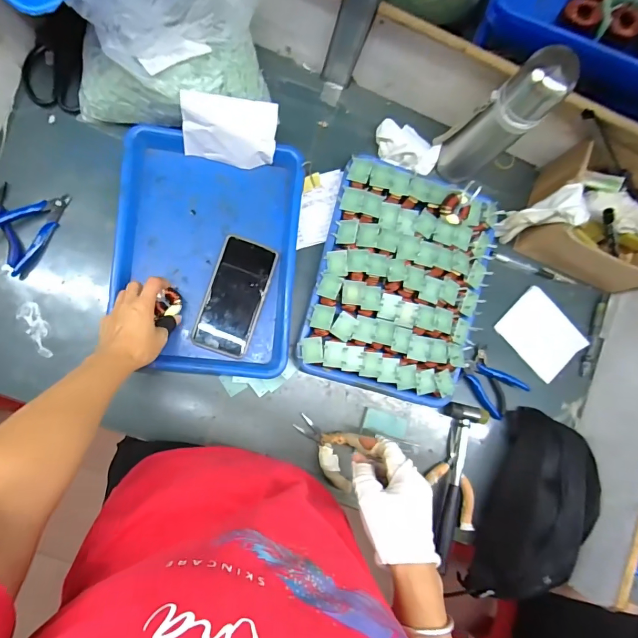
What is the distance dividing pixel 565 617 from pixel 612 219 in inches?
30.69

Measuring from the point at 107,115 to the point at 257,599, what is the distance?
0.62 metres

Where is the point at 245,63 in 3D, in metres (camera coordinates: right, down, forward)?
(-0.102, -0.336, 0.555)

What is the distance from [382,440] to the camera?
0.41 meters

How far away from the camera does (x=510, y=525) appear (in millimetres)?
568

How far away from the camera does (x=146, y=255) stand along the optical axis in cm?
54.9

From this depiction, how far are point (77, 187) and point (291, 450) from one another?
0.48 metres

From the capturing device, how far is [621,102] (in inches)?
26.92

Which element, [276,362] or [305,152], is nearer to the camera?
[276,362]

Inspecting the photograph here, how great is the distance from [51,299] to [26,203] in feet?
0.46

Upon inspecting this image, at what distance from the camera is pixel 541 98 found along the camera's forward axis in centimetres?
51.2

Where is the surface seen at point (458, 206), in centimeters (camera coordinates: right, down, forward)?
(19.4, -15.4, 59.9)

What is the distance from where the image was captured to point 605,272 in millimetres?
676

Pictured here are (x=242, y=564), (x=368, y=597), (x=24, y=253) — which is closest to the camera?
(x=242, y=564)

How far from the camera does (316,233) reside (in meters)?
0.61

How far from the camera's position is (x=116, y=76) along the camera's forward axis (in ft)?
1.64

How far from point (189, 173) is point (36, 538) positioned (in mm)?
495

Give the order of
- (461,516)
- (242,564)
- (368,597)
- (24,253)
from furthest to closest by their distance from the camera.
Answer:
1. (461,516)
2. (24,253)
3. (368,597)
4. (242,564)

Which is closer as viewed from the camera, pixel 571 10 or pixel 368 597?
pixel 368 597

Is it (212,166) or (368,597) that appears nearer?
(368,597)

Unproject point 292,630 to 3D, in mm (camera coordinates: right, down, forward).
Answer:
(-14, 168, 194)

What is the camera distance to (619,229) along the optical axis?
67.1 centimetres

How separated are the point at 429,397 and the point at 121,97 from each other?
584 mm
